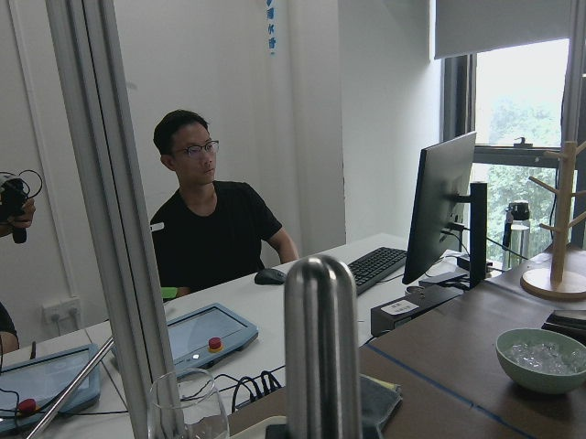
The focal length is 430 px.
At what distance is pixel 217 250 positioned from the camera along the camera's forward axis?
5.007 ft

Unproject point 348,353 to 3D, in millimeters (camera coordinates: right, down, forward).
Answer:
(15, 37, 120)

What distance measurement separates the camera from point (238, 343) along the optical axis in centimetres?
99.4

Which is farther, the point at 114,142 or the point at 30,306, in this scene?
the point at 30,306

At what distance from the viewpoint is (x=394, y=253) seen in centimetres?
152.4

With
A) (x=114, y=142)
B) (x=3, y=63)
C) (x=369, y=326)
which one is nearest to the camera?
(x=114, y=142)

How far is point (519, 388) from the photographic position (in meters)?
0.66

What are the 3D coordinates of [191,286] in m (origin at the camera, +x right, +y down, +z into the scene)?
(-0.358, 0.229, 1.502)

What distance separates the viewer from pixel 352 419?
0.383 feet

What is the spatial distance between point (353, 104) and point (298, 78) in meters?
0.37

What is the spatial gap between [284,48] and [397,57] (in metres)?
0.66

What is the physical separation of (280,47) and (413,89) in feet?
2.79

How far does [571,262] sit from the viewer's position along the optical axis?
110.8cm

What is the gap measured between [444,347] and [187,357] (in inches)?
21.56

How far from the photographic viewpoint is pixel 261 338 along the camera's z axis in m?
1.05

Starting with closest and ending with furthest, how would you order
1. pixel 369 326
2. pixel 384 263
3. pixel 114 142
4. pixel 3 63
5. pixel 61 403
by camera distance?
pixel 114 142
pixel 61 403
pixel 369 326
pixel 384 263
pixel 3 63

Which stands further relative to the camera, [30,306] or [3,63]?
[30,306]

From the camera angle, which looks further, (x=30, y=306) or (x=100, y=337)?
(x=30, y=306)

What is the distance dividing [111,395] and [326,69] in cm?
192.2

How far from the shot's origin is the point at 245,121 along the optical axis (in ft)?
8.89

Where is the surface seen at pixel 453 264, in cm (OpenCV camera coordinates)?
(52.9, 14.2, 140.7)

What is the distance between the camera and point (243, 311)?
120.2 centimetres

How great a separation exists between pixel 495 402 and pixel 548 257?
686 millimetres
